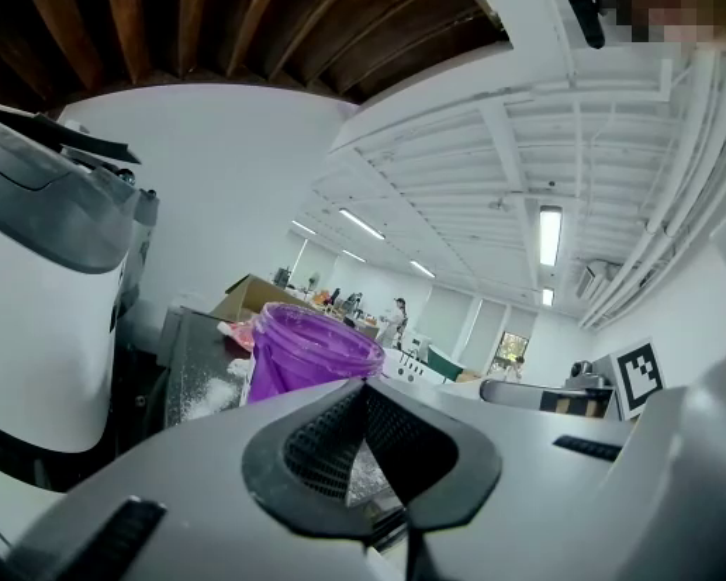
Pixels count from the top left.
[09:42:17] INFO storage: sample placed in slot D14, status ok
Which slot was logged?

The sample was placed in slot D14.

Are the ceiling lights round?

No, they're long and rectangular.

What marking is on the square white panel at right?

A black-and-white square code

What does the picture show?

A wide-angle gripper view of a bright white workspace, with a purple container nearby and people and cluttered tables in the background.

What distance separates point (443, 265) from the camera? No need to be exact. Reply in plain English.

It's about 16 ft away.

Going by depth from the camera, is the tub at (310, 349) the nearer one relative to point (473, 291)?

Yep.

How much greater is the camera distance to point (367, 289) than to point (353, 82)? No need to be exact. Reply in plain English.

Point (367, 289) is 14 ft farther back.

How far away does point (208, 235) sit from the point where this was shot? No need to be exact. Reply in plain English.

Maybe 4 ft.

